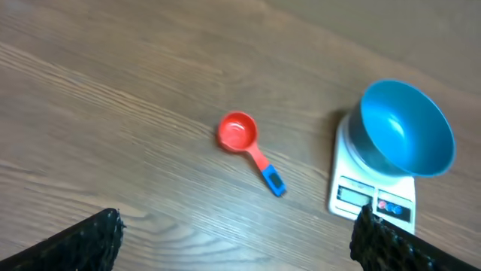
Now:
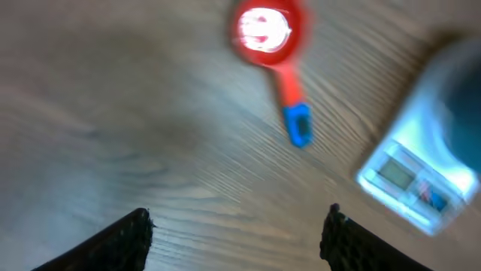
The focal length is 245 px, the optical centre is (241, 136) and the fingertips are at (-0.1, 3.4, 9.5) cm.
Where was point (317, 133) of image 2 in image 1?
[289, 185]
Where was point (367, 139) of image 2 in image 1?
[325, 181]
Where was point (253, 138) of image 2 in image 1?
[247, 197]
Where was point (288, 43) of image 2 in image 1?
[250, 136]
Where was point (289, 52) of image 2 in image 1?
[252, 140]
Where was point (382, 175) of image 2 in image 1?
[348, 202]
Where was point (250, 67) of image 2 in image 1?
[233, 156]
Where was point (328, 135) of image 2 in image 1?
[297, 185]
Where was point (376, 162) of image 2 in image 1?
[336, 193]
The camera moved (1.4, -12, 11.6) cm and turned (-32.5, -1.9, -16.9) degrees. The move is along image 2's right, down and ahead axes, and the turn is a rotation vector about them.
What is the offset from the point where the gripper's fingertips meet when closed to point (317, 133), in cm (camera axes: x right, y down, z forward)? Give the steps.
In image 1: (289, 185)
Lens distortion: small
With the camera's turn undone = (289, 185) rotated by (32.5, 1.9, 16.9) degrees = (304, 57)
Shift in y = 57 - 133 = -76 px
Pixels from centre = 57 - 136 = -79 px
Depth = (focal length * move down - pixels from centre * move ahead) / shift = (245 * (-12) - (-79) * 11.6) / (-76) = (-2940 - (-916.4)) / (-76) = -2023.6 / (-76) = 26.6 cm
Right of the camera = (x - centre x) * depth / focal length = (317 - 241) * 26.6 / 245 = 8.3 cm
Down from the camera = (y - centre y) * depth / focal length = (133 - 136) * 26.6 / 245 = -0.3 cm
Offset = (right, down, depth) - fingertips = (8.3, -0.3, 26.6) - (-0.1, 3.4, 9.5) = (8.4, -3.7, 17.1) cm
Is that point where the fingertips would close? no
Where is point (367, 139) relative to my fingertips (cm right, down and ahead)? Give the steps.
In image 1: (325, 181)
Lens distortion: small
With the camera's turn undone = (325, 181) rotated by (32.5, 1.9, 16.9) degrees = (341, 65)
Shift in y = 65 - 139 = -74 px
Pixels from centre = 65 - 136 = -71 px
Depth = (focal length * move down - pixels from centre * move ahead) / shift = (245 * (-12) - (-71) * 11.6) / (-74) = (-2940 - (-823.6)) / (-74) = -2116.4 / (-74) = 28.6 cm
Right of the camera = (x - centre x) * depth / focal length = (367 - 241) * 28.6 / 245 = 14.7 cm
Down from the camera = (y - centre y) * depth / focal length = (139 - 136) * 28.6 / 245 = 0.4 cm
Offset = (right, down, depth) - fingertips = (14.7, 0.4, 28.6) - (-0.1, 3.4, 9.5) = (14.8, -3.0, 19.1) cm
Is that point where the fingertips would close? no
